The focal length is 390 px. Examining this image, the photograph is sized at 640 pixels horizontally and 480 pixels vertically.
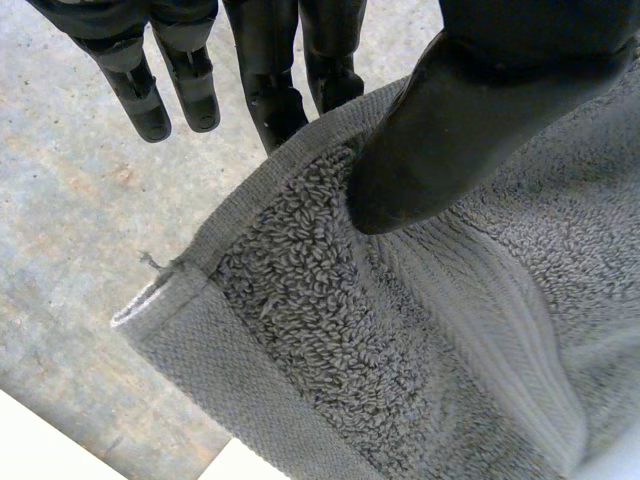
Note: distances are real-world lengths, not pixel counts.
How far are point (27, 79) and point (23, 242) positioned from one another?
0.746ft

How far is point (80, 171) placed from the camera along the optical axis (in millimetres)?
565

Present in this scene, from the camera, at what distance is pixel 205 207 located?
24.77 inches

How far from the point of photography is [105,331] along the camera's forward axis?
578 mm

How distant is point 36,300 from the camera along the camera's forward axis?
54.7 centimetres

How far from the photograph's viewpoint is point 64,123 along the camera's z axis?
55.7cm

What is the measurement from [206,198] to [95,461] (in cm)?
41.4

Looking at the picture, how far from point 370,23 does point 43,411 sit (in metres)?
0.836

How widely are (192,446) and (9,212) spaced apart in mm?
437

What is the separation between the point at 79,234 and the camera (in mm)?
565

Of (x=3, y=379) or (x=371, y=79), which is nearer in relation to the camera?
(x=3, y=379)

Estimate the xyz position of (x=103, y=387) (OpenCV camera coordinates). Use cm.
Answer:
(-32.2, 21.4, 57.6)

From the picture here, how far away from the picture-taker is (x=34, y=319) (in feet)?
1.793

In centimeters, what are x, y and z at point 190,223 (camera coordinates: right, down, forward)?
(-20.6, -3.1, 62.0)

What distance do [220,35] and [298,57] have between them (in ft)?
0.441

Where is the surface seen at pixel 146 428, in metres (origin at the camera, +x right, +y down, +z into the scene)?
(-0.267, 0.284, 0.596)

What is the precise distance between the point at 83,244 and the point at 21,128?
17.8cm

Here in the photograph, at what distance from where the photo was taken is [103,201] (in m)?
0.576

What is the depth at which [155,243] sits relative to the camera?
0.602m
